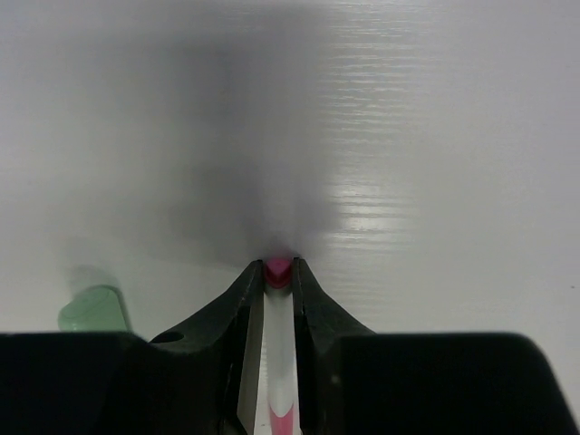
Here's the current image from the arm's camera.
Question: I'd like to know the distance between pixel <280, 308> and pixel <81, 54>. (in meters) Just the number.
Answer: 0.12

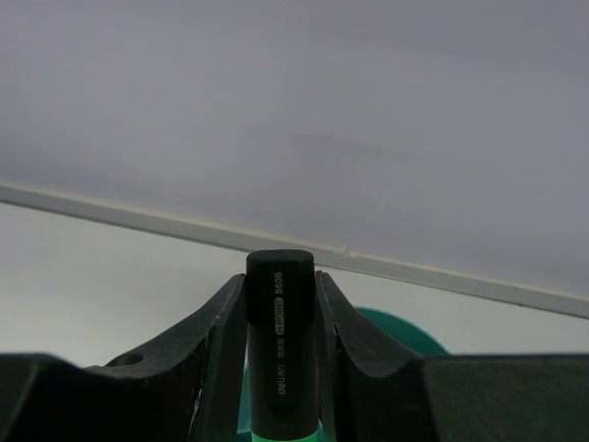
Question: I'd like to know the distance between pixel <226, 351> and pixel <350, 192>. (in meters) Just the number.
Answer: 0.32

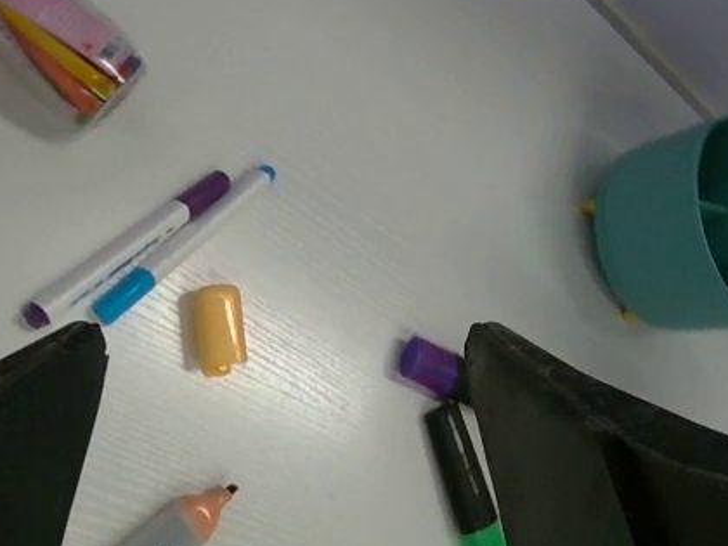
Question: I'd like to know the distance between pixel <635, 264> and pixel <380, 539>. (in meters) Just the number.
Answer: 0.26

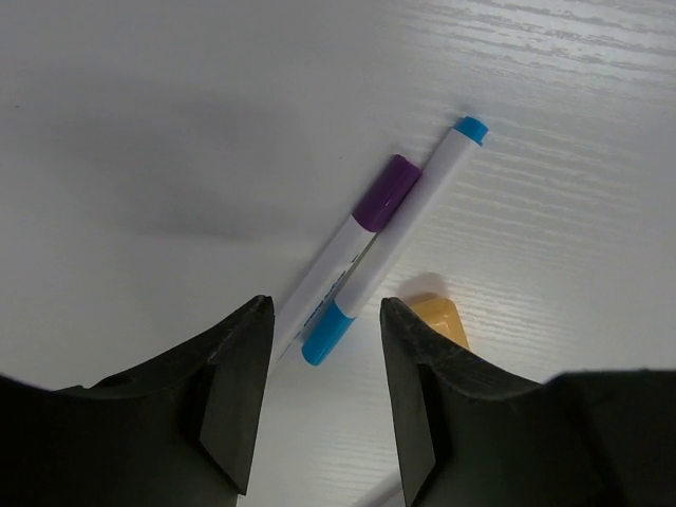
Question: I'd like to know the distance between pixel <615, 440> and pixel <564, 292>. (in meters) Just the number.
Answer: 0.17

